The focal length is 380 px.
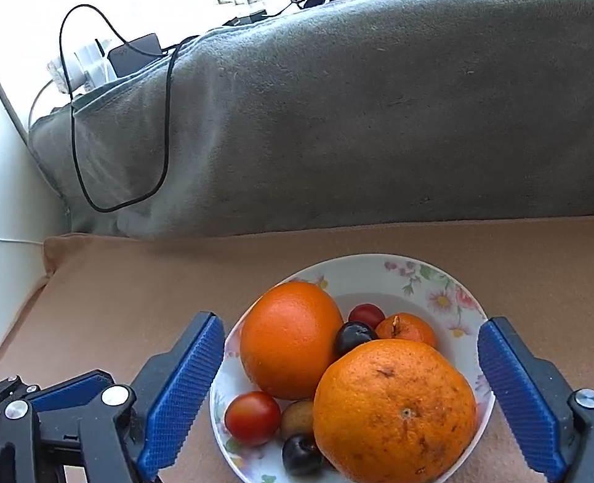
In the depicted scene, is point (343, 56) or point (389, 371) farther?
point (343, 56)

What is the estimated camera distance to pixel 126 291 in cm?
40.3

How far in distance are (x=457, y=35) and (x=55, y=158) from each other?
0.50m

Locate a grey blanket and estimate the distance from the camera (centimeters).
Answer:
[439,106], 21.4 centimeters

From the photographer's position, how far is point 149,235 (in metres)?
0.42

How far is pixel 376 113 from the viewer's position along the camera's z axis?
23.2 cm

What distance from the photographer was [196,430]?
0.809 ft

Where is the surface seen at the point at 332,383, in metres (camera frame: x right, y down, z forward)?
(0.014, 0.060, 0.153)

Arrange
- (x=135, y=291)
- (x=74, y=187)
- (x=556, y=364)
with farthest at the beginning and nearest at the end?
(x=74, y=187)
(x=135, y=291)
(x=556, y=364)

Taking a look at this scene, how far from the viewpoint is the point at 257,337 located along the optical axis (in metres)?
0.21

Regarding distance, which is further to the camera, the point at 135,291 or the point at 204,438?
the point at 135,291

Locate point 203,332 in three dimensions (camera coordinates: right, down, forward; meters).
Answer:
(-0.028, 0.027, 0.107)

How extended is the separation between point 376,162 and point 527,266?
0.13 metres

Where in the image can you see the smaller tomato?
(365, 315)

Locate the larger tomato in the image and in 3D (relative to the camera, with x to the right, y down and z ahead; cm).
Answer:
(252, 417), at (-2.7, 9.8, 19.6)

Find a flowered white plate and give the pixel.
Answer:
(407, 282)

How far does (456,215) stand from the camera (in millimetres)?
277

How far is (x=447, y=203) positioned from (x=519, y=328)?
0.361 ft

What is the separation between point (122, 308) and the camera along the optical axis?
0.39m

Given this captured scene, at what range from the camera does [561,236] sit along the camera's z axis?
0.757ft

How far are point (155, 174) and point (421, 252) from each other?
10.28 inches
